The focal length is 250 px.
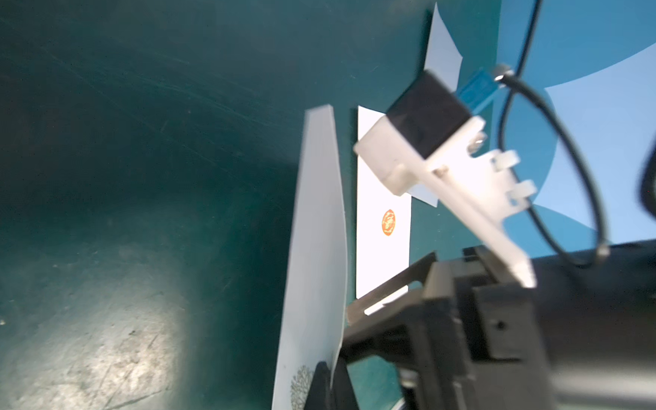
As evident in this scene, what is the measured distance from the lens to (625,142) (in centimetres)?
41.6

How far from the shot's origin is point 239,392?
18.8 centimetres

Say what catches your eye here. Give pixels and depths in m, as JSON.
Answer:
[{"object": "cream envelope", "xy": [382, 218], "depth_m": 0.289}]

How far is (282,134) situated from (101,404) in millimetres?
187

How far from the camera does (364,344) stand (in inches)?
4.17

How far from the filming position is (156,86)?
14.2 centimetres

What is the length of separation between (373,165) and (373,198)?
0.163m

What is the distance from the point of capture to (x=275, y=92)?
0.190 m

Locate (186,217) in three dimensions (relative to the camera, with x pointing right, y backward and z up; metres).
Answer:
(-0.087, -0.156, -0.007)

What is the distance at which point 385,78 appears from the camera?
27.4cm

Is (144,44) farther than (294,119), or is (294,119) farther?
(294,119)

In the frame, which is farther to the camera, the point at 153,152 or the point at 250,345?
the point at 250,345

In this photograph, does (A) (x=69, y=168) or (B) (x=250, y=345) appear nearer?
(A) (x=69, y=168)

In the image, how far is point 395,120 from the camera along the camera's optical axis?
11.2cm

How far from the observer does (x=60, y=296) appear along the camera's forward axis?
12.1cm

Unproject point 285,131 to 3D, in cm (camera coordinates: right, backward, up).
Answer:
(-3.3, -19.8, 5.2)

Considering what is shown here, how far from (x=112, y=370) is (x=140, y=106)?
0.136 m

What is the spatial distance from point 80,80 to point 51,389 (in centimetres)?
14.1
